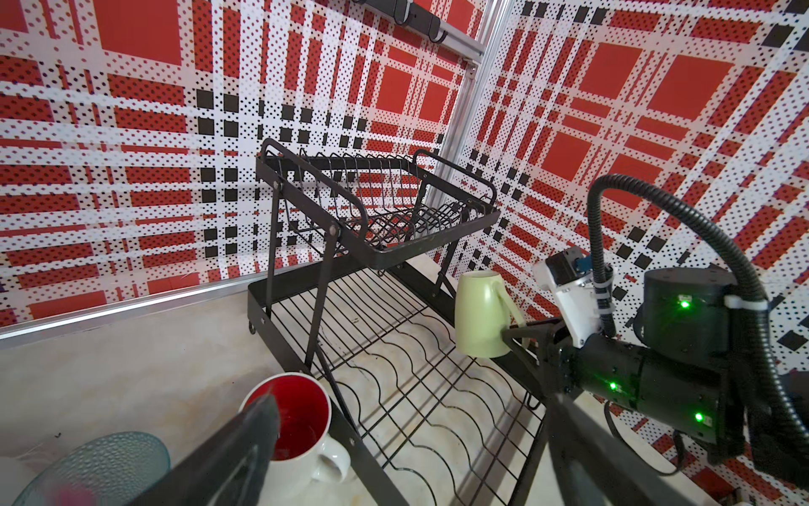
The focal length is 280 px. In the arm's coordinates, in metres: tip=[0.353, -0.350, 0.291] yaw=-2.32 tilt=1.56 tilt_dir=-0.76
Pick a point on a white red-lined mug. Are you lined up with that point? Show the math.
White red-lined mug: pixel (301, 434)
Going straight down, the gripper lands: below the image
Offset right in the image ≈ -0.054 m
Offset up in the image ≈ 0.136 m
Image right, in the arm's axes = (cos(yaw), sin(yaw)) = (cos(-2.32), sin(-2.32)) = (-0.681, -0.732)
Image up, in the arm's axes = (-sin(yaw), cos(yaw)) = (0.732, -0.681)
Move = offset right × image right + offset up × image up = -0.054 × (-0.681, -0.732) + 0.136 × (0.732, -0.681) = (0.136, -0.053) m
Goal = tip + move = (0.353, -0.350) + (0.136, -0.053) = (0.489, -0.403) m
Length of the move = √(0.136² + (-0.053)²) = 0.146 m
Lined up (within 0.02 m)? 0.146 ≥ 0.02, so no
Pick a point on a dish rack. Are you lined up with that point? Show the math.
Dish rack: pixel (436, 422)
Going straight down, the gripper lands: below the image
Offset right in the image ≈ 0.116 m
Offset up in the image ≈ 0.185 m
Image right, in the arm's axes = (cos(yaw), sin(yaw)) = (cos(-2.32), sin(-2.32)) = (-0.681, -0.732)
Image up, in the arm's axes = (-sin(yaw), cos(yaw)) = (0.732, -0.681)
Move = offset right × image right + offset up × image up = 0.116 × (-0.681, -0.732) + 0.185 × (0.732, -0.681) = (0.056, -0.211) m
Goal = tip + move = (0.353, -0.350) + (0.056, -0.211) = (0.409, -0.561) m
Length of the move = √(0.056² + (-0.211)²) = 0.218 m
Lined up (within 0.02 m)? 0.218 ≥ 0.02, so no
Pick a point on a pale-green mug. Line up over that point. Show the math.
Pale-green mug: pixel (487, 308)
Going straight down, the gripper lands: below the image
Offset right in the image ≈ 0.147 m
Offset up in the image ≈ 0.252 m
Image right, in the arm's axes = (cos(yaw), sin(yaw)) = (cos(-2.32), sin(-2.32)) = (-0.681, -0.732)
Image up, in the arm's axes = (-sin(yaw), cos(yaw)) = (0.732, -0.681)
Move = offset right × image right + offset up × image up = 0.147 × (-0.681, -0.732) + 0.252 × (0.732, -0.681) = (0.084, -0.279) m
Goal = tip + move = (0.353, -0.350) + (0.084, -0.279) = (0.437, -0.629) m
Length of the move = √(0.084² + (-0.279)²) = 0.291 m
Lined up to begin with (within 0.02 m)? 0.291 ≥ 0.02, so no
